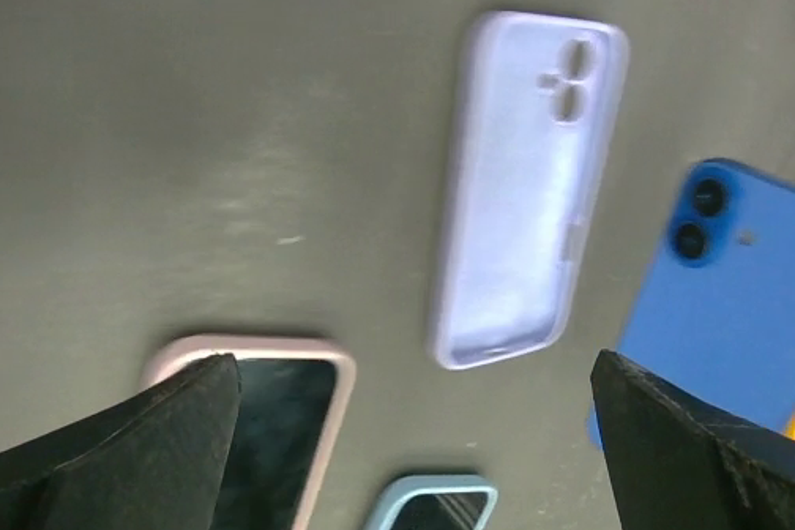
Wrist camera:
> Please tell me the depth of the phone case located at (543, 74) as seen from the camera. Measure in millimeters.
250
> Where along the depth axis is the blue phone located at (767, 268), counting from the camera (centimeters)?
21.1
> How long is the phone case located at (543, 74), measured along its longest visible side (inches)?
6.1
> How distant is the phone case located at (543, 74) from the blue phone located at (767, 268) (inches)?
4.4
